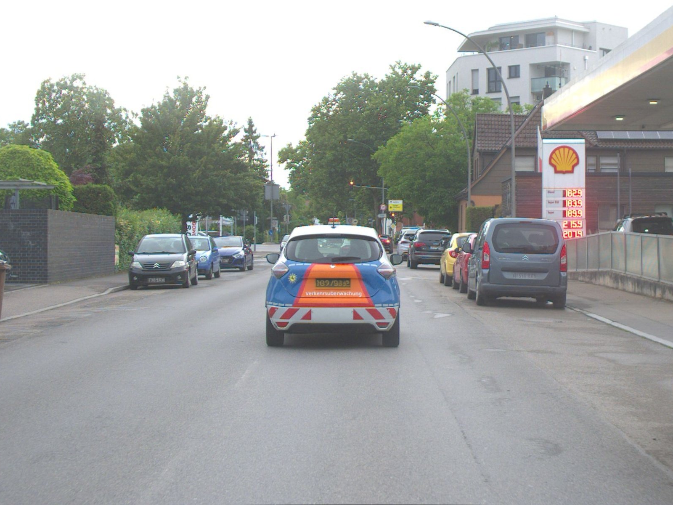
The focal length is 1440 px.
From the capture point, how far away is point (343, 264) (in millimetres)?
17573

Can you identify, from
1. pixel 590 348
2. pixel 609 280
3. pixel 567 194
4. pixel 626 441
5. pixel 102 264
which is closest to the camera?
pixel 626 441

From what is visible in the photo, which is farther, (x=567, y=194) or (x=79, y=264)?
(x=567, y=194)

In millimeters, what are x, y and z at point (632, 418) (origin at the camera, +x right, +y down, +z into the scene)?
(2432, 1351, 11812)

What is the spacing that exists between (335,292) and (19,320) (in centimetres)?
1062

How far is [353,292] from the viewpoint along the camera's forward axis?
17377 millimetres

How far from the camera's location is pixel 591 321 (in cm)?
2467

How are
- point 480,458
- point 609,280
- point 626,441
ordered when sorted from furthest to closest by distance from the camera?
point 609,280
point 626,441
point 480,458

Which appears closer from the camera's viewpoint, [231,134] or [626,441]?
[626,441]

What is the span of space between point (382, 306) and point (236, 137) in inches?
2168

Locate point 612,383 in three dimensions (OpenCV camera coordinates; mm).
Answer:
(2805, 1326, 14635)

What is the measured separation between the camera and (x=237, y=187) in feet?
237

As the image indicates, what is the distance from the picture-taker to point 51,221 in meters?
38.5

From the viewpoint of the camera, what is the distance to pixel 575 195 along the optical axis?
188 ft

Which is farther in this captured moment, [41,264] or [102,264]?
[102,264]

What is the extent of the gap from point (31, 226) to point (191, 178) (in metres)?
32.1

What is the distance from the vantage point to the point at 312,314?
17.4m

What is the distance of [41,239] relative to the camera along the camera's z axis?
126ft

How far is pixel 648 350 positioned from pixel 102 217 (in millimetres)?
27562

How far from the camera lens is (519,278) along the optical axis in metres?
28.1

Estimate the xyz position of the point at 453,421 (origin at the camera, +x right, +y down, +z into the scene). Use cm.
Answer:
(93, 133, 1146)

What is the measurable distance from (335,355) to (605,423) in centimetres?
630

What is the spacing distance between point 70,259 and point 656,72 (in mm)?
16633
